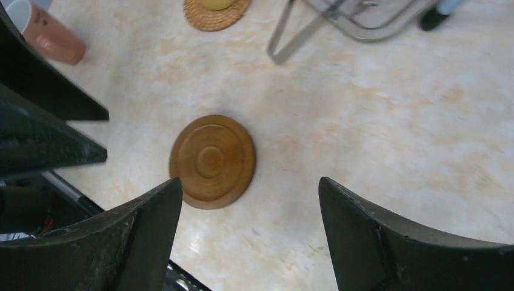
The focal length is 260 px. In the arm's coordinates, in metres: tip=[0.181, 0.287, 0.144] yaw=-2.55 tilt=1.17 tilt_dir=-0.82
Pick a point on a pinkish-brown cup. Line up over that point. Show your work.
Pinkish-brown cup: pixel (47, 36)
Where the gripper would land: (298, 199)
Offset right in the picture ≈ -0.338 m
Offset up in the picture ≈ 0.234 m
Picture right, in the arm's axes = (cos(yaw), sin(yaw)) = (cos(-2.55), sin(-2.55)) = (-0.830, -0.558)
Picture up, in the arm's axes = (-sin(yaw), cos(yaw)) = (0.558, -0.830)
Move = offset right × picture right + offset up × picture up = -0.338 × (-0.830, -0.558) + 0.234 × (0.558, -0.830) = (0.411, -0.006) m
New position = tip + move = (0.181, 0.287) + (0.411, -0.006) = (0.592, 0.281) m
Length of the move = √(0.411² + (-0.006)²) = 0.411 m
Already lined up (within 0.02 m)? 0.411 ≥ 0.02, so no
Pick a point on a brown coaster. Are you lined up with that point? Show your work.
Brown coaster: pixel (213, 151)
Where the gripper would land: (298, 199)
Offset right in the picture ≈ -0.095 m
Offset up in the picture ≈ 0.057 m
Picture right, in the arm's axes = (cos(yaw), sin(yaw)) = (cos(-2.55), sin(-2.55)) = (-0.830, -0.558)
Picture up, in the arm's axes = (-sin(yaw), cos(yaw)) = (0.558, -0.830)
Move = offset right × picture right + offset up × picture up = -0.095 × (-0.830, -0.558) + 0.057 × (0.558, -0.830) = (0.111, 0.006) m
New position = tip + move = (0.181, 0.287) + (0.111, 0.006) = (0.292, 0.293) m
Length of the move = √(0.111² + 0.006²) = 0.111 m
Lined up (within 0.02 m)? 0.111 ≥ 0.02, so no
